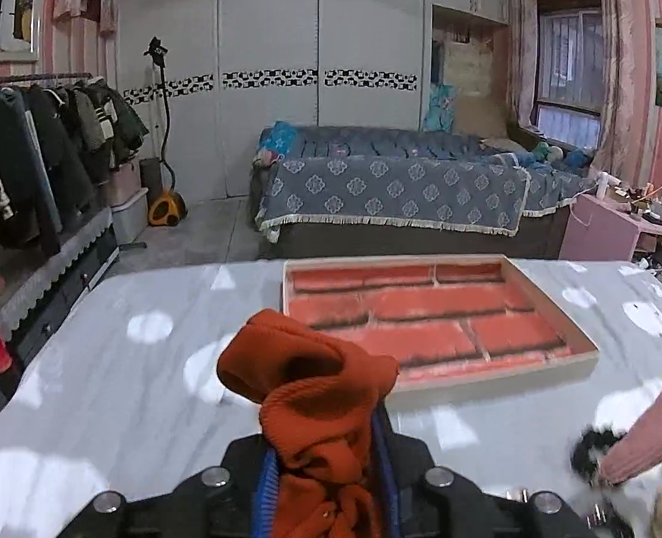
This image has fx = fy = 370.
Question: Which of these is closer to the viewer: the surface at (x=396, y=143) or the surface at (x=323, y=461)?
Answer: The surface at (x=323, y=461)

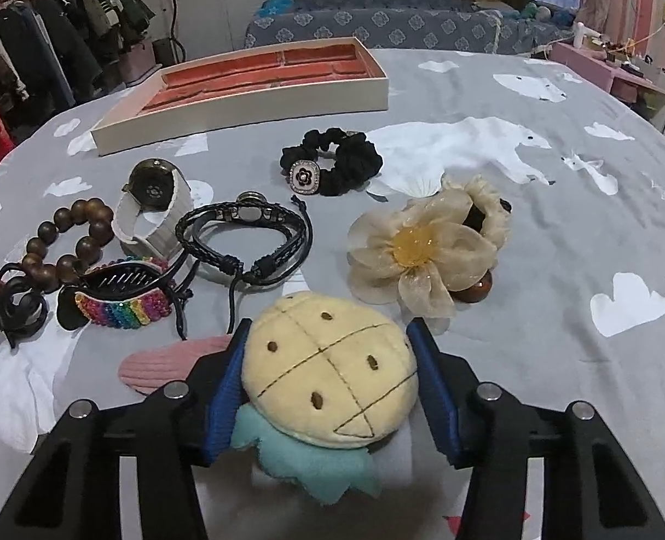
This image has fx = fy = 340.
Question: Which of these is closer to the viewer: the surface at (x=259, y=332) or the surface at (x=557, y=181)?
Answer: The surface at (x=259, y=332)

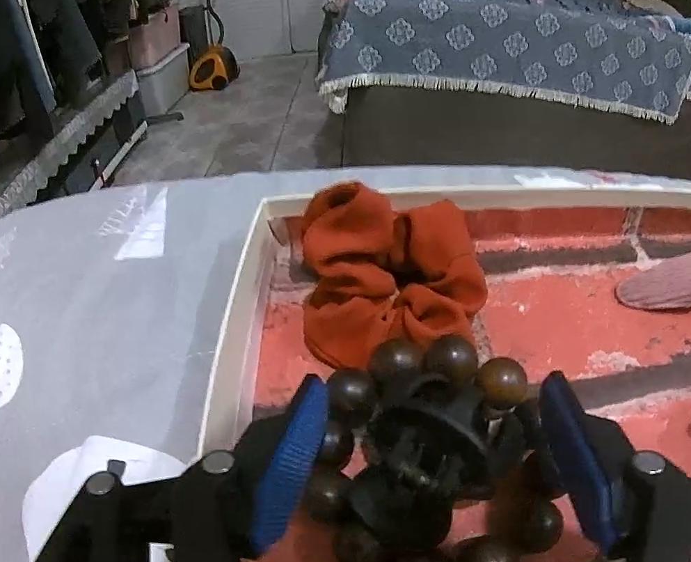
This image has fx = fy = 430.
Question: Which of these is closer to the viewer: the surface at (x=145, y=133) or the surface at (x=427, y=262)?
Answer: The surface at (x=427, y=262)

